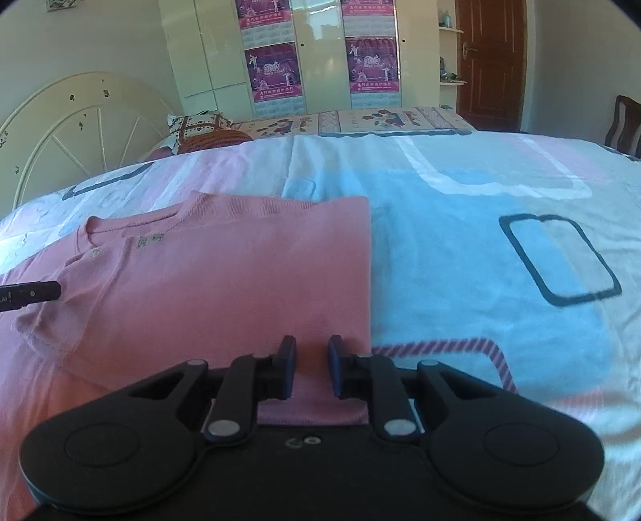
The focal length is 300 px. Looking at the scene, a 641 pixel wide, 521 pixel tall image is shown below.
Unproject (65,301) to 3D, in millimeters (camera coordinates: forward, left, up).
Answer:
(225, 255, -27)

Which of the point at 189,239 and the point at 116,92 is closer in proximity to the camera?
the point at 189,239

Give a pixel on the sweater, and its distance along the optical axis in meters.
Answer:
(240, 281), 0.214 meters

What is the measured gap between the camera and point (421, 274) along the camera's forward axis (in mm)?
204

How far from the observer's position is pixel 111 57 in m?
1.07

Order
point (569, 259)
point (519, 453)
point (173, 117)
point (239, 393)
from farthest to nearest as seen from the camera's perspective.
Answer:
point (173, 117)
point (569, 259)
point (239, 393)
point (519, 453)

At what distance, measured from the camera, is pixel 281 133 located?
1.43 metres

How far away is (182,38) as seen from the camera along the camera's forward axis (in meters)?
1.59

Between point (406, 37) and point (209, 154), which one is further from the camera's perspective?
point (406, 37)

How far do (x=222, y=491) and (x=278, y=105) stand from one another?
8.014ft

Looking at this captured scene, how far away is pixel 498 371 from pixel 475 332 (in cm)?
3.0

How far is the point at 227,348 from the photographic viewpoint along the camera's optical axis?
0.17m

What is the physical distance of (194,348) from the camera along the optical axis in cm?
17.6

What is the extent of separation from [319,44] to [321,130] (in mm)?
1011

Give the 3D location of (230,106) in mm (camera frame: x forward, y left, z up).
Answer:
(2041, 670, 1331)

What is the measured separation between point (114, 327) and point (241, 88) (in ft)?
7.65

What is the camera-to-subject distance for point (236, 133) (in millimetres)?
1271

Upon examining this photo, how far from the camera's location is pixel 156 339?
184mm
